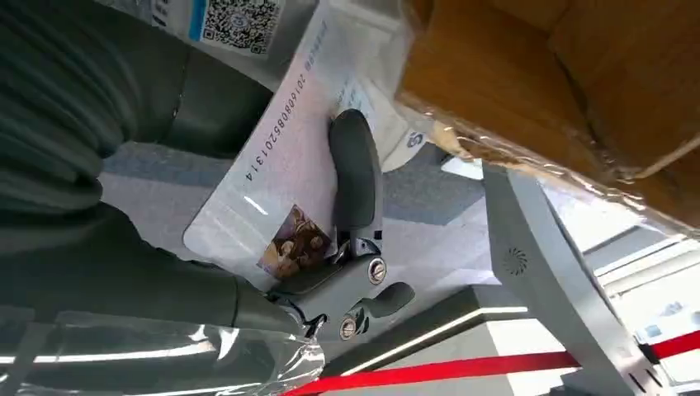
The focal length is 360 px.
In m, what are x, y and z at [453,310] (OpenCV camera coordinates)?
(0.917, 0.981, 3.177)

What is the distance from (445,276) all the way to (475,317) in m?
0.55

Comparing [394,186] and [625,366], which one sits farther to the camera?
[394,186]

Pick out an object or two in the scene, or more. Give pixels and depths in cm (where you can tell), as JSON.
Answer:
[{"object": "white rectangular card", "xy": [284, 176]}, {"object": "brown wooden compartment box", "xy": [561, 91]}, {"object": "round speaker grille", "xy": [516, 261], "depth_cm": 120.8}, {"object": "black QR code", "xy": [234, 20]}]

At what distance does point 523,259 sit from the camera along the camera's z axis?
1.19 m

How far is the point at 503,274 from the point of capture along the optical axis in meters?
1.24

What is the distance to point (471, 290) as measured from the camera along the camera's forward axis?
305.8 centimetres

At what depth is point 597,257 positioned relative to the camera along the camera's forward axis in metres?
2.96

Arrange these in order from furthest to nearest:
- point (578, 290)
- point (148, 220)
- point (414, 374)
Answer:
point (148, 220) → point (578, 290) → point (414, 374)

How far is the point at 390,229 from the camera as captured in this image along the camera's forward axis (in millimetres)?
1956

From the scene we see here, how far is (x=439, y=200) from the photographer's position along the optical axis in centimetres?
179.8

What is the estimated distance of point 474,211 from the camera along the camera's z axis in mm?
1966

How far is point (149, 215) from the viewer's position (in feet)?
4.89

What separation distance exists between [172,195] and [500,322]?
2740mm

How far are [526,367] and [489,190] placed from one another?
622mm

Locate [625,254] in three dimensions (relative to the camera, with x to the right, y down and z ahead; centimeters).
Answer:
(217.1, 42.6, 279.5)

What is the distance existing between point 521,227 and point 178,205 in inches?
51.97

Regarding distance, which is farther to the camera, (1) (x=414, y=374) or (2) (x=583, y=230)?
(2) (x=583, y=230)
